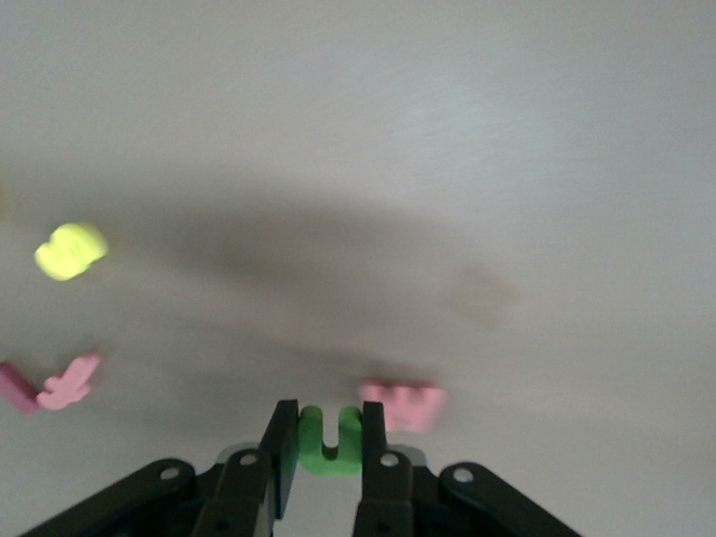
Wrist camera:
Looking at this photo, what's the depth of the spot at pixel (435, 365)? The camera is 0.208 m from the spot at pixel (435, 365).
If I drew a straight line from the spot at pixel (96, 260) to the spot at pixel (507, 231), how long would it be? I get 0.187 m.
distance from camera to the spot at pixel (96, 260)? I'd estimate 0.197 m.
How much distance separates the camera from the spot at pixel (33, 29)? About 0.176 m from the camera.
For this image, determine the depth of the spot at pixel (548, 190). Approximately 0.191 m.
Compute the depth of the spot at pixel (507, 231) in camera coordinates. The depth is 0.195 m.
